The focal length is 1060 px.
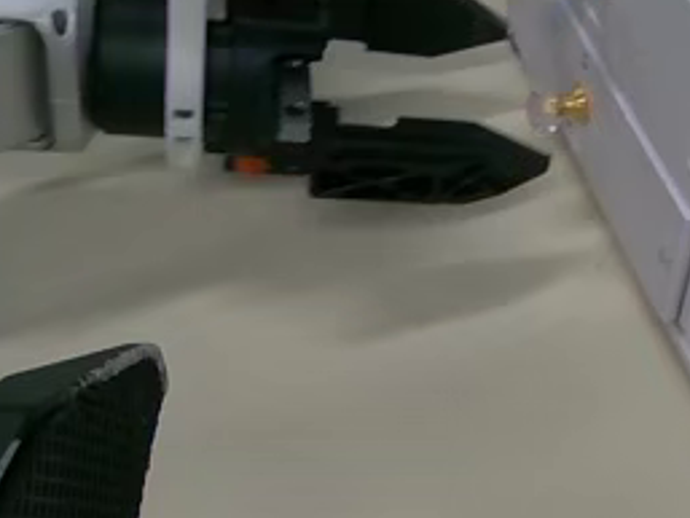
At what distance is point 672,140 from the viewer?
0.272 m

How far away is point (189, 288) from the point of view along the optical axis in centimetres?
33.9

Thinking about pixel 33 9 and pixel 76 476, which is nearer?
pixel 76 476

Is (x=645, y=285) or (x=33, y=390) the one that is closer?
(x=33, y=390)

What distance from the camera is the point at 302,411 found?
0.307 metres

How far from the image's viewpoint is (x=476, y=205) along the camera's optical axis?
354 mm

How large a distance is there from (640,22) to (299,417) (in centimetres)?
14.5

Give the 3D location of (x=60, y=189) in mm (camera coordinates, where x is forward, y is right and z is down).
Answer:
(371, -97, -24)

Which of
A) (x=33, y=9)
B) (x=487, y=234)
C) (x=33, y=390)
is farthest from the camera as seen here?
(x=487, y=234)

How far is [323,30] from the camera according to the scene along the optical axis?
0.310 metres

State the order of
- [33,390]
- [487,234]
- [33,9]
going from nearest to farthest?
[33,390]
[33,9]
[487,234]

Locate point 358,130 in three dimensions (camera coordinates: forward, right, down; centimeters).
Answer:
(32.2, 0.5, -3.9)

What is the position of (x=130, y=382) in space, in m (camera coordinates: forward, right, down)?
(0.088, -0.017, 0.010)

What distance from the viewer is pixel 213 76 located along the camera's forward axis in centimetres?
30.5

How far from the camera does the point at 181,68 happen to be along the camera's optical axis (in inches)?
11.87

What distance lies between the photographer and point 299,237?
1.147ft

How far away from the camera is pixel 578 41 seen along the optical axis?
0.322 m

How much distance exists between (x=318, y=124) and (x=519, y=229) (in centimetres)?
7.7

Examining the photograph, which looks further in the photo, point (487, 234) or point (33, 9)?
point (487, 234)

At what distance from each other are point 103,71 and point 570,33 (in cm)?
14.3

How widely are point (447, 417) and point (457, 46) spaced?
0.133 metres

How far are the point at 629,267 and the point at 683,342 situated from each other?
0.127ft

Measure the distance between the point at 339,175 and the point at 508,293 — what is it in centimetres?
6.5
